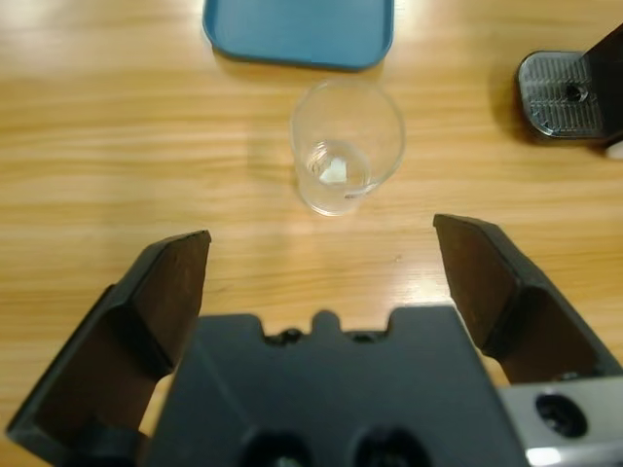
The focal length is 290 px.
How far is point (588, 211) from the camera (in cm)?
26.7
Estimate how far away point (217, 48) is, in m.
0.251
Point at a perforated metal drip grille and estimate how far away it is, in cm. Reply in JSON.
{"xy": [559, 97], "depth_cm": 25.0}
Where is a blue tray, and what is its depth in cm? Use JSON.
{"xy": [345, 34], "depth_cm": 26.7}
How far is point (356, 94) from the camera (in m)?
0.188
